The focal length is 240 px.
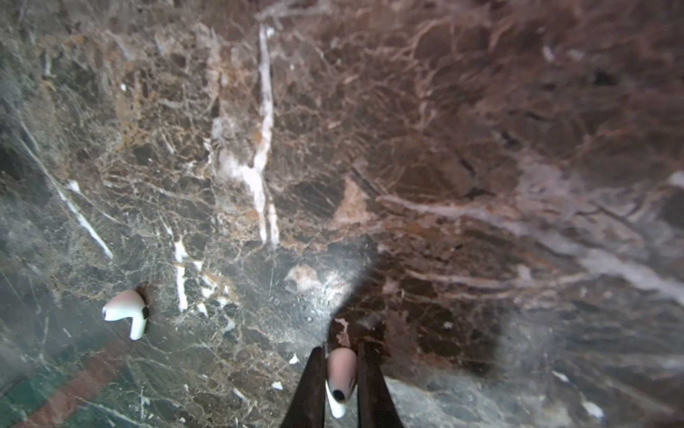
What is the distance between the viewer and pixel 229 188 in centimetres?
9.9

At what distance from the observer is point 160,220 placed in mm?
117

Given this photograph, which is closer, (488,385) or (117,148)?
(488,385)

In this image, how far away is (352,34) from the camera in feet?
0.229

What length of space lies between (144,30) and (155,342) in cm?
15.3

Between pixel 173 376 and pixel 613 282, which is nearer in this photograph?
pixel 613 282

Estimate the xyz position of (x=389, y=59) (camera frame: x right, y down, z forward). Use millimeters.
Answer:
(14, -43, 68)

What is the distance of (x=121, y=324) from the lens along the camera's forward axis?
0.154 m

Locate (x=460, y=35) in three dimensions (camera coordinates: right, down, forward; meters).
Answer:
(0.031, -0.045, 0.062)

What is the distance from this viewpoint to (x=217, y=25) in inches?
3.27

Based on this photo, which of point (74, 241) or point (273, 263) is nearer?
point (273, 263)

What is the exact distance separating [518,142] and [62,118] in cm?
20.1

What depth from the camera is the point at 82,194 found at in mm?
134

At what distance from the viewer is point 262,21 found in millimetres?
78

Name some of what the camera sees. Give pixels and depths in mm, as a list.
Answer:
- tiny whitish plastic earbud [339, 373]: 85 mm

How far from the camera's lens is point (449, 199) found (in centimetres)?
7.2

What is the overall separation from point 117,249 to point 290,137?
0.128 meters

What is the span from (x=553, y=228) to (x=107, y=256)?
8.25 inches
